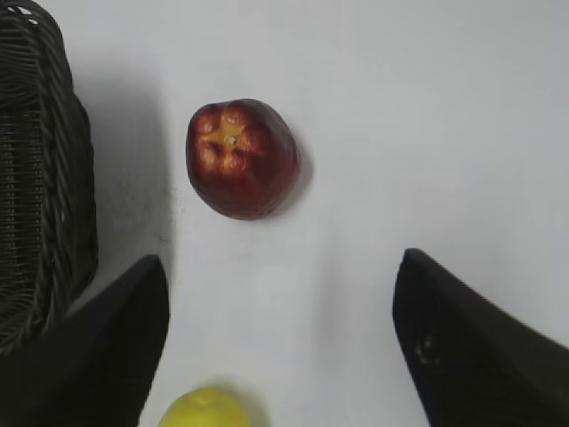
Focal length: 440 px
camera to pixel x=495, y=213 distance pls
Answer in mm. Pixel x=495, y=213 sits about 286 mm away.
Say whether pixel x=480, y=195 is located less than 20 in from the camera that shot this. yep
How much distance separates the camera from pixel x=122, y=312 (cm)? 8.9 cm from the camera.
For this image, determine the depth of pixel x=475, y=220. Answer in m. Somewhere near 0.287 m.
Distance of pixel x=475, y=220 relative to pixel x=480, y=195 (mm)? I get 17 mm.
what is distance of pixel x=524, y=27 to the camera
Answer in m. 0.290 m.
